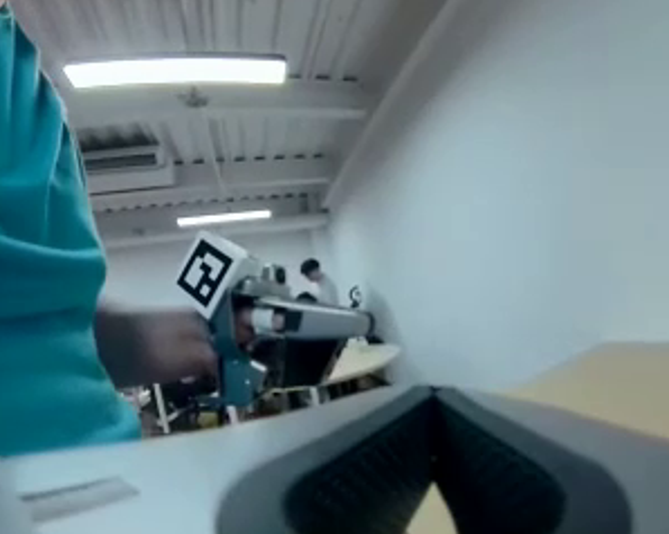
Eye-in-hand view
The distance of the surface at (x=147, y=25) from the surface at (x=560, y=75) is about 235.8 cm.
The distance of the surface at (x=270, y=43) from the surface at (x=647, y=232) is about 245.7 cm.
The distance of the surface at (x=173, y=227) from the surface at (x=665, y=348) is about 554.7 cm.
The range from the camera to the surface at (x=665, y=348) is 70.2 cm.
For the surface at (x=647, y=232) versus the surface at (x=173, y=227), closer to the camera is the surface at (x=647, y=232).
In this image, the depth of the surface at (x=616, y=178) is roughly 84.1 cm.
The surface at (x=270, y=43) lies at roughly 211.7 cm from the camera.
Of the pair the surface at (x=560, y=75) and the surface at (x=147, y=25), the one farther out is the surface at (x=147, y=25).
